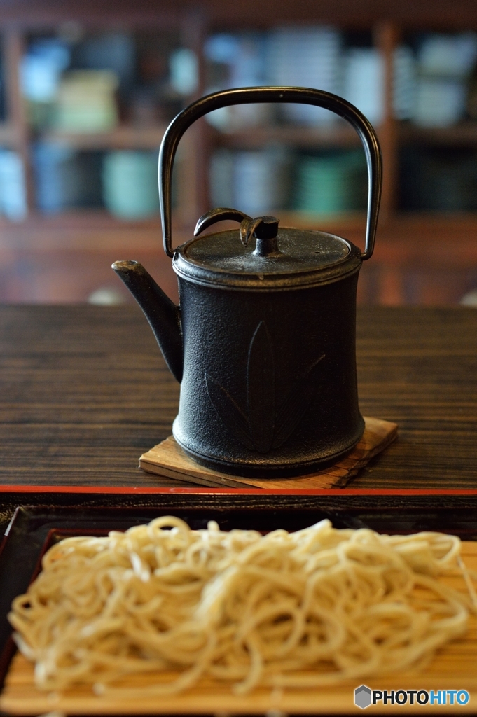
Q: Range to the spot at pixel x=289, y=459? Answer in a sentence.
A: Looking through the camera, the spot at pixel x=289, y=459 is about 639 mm away.
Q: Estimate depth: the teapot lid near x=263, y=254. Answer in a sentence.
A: The distance between the lens and the teapot lid near x=263, y=254 is 632 mm.
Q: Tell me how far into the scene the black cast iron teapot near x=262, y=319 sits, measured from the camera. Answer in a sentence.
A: The camera is separated from the black cast iron teapot near x=262, y=319 by 612 mm.
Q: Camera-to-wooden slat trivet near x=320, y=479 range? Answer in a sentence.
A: From the viewpoint of this photo, the wooden slat trivet near x=320, y=479 is 641 mm away.
